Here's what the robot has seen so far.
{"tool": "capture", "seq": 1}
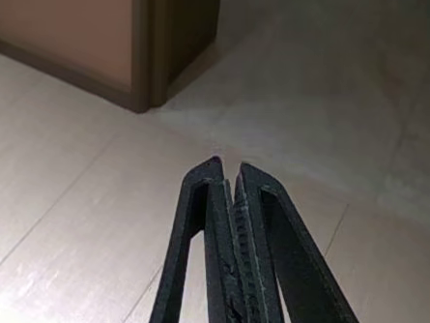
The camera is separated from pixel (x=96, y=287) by 85 centimeters.
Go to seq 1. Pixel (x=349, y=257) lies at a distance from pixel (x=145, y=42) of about 47 centimeters.
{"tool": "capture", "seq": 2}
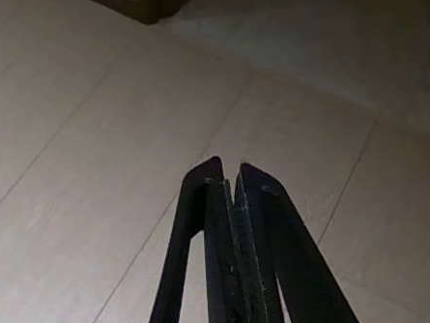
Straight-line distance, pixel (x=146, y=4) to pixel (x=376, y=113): 39 centimeters.
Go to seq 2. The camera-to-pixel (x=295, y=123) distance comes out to 94 centimeters.
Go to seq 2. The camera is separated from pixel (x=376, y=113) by 96 centimeters.
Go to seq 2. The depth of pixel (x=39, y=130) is 89 centimeters.
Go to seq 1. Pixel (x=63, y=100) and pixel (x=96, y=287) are 40 centimeters apart.
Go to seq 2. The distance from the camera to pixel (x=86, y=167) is 86 centimeters.
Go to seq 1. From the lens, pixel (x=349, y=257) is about 94 centimeters away.
